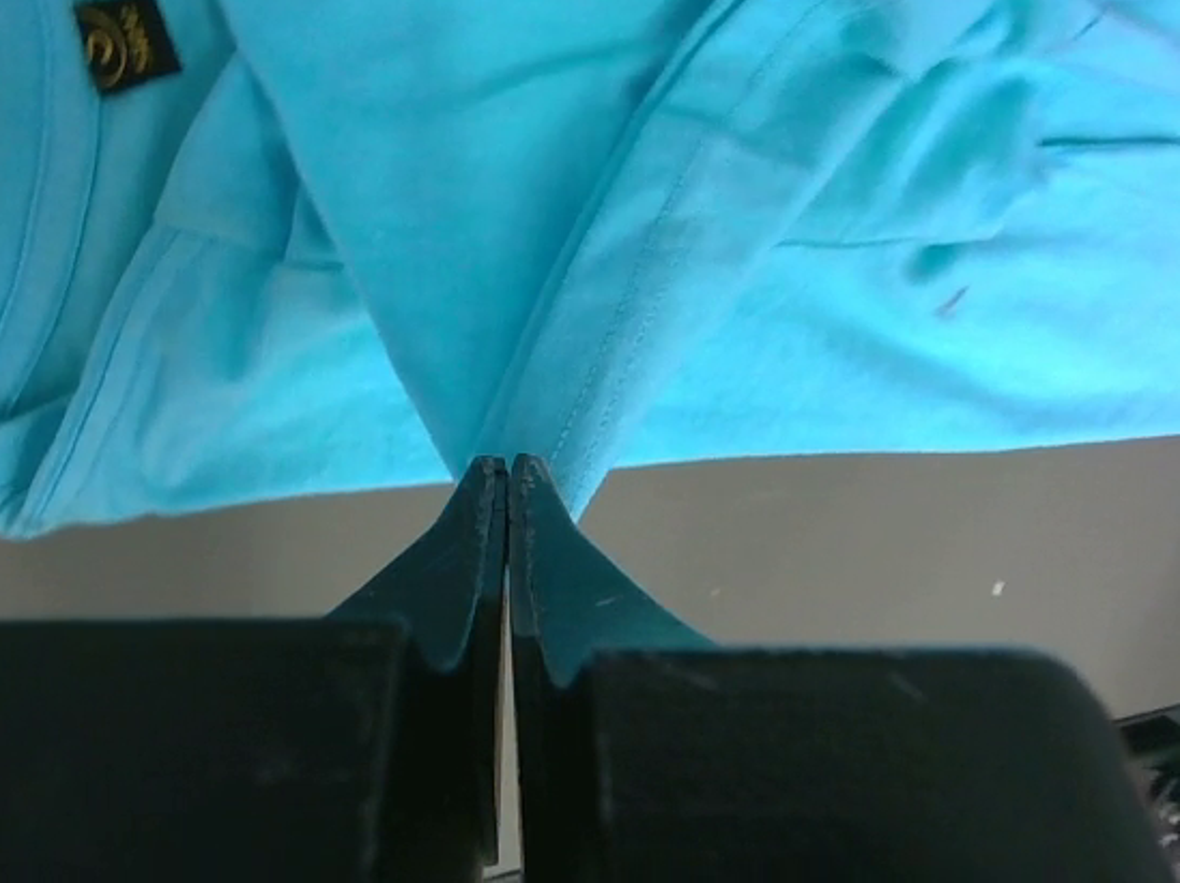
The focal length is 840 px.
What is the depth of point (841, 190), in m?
0.21
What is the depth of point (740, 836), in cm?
2.9
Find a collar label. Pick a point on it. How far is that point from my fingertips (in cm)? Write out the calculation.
Where the fingertips would meet: pixel (508, 477), depth ≈ 14.9 cm
Collar label: pixel (130, 44), depth ≈ 15.2 cm
Forward = object depth − fingertip depth = 15.2 − 14.9 = 0.3 cm
Right of the fingertips ≈ -6.9 cm
Down from the fingertips ≈ -7.8 cm
Total distance = √(forward² + right² + down²) = √(0.3² + (-6.9)² + (-7.8)²) = 10.4 cm
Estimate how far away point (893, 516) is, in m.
0.30
